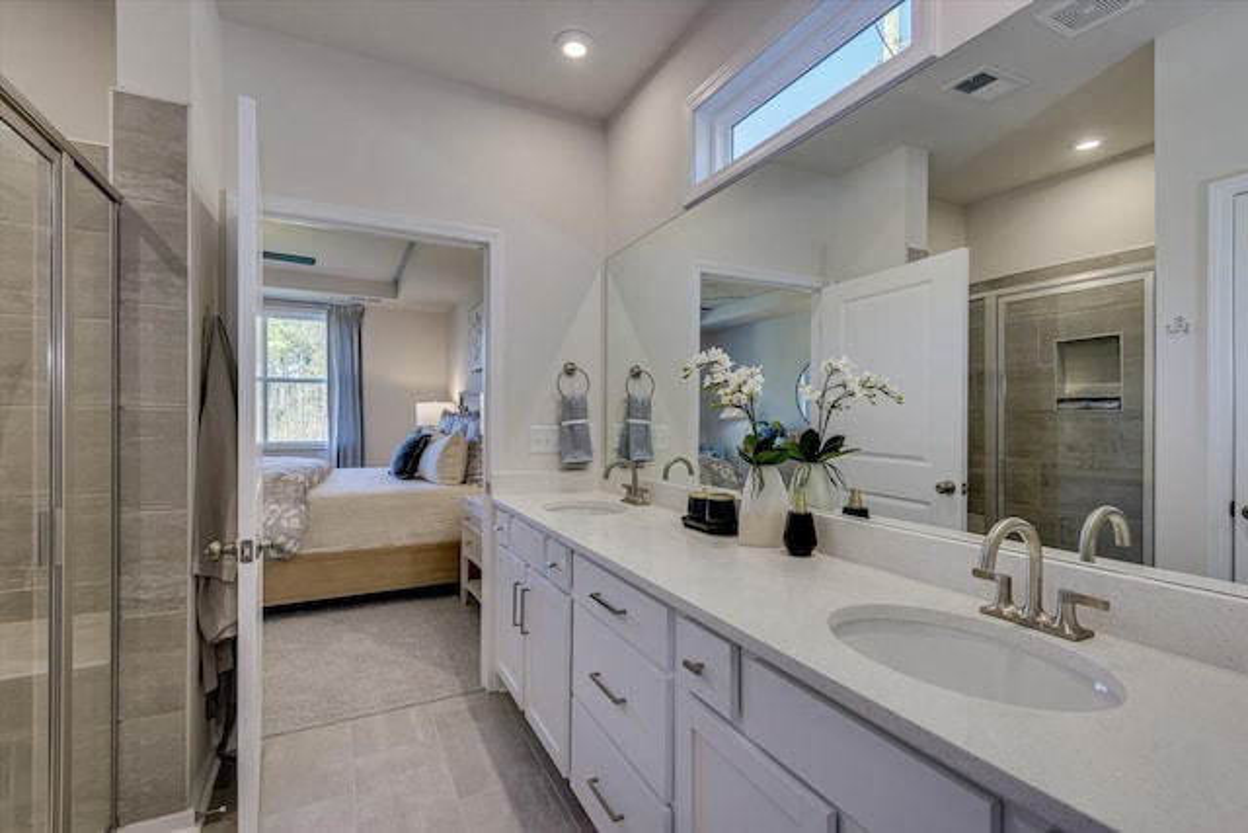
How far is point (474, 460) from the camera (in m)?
4.180
